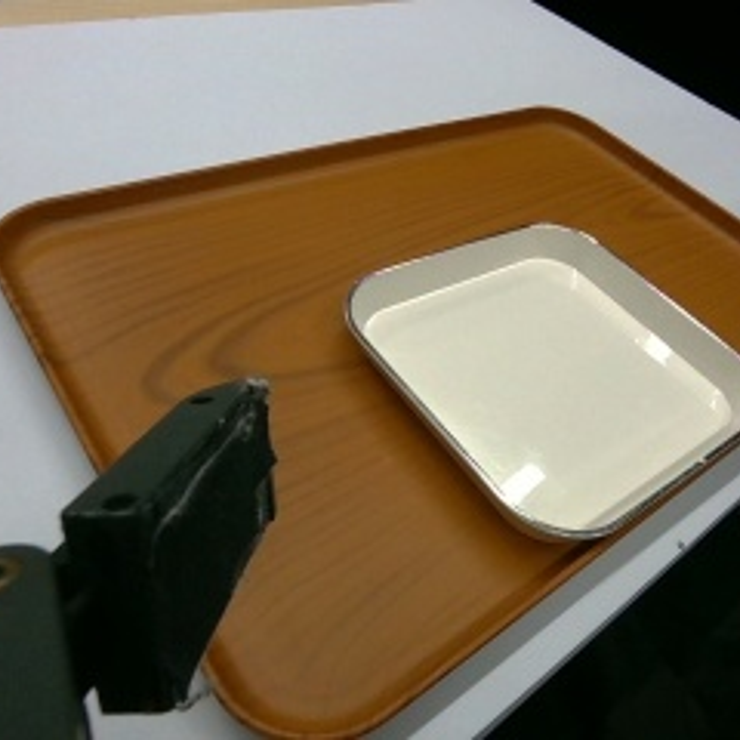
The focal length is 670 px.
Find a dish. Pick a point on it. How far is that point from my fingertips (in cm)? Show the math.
Where the fingertips would meet: at (516, 414), depth ≈ 11.4 cm
Dish: at (547, 371), depth ≈ 30.8 cm
Forward = object depth - fingertip depth = 30.8 - 11.4 = 19.4 cm
Right of the fingertips ≈ 3.0 cm
Down from the fingertips ≈ -0.7 cm
Total distance = sqrt(forward^2 + right^2 + down^2) = sqrt(19.4^2 + 3.0^2 + (-0.7)^2) = 19.6 cm
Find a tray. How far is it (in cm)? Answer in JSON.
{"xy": [189, 291], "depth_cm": 29.6}
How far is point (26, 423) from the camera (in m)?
0.24
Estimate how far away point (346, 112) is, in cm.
44.1
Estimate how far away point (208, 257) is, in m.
0.31
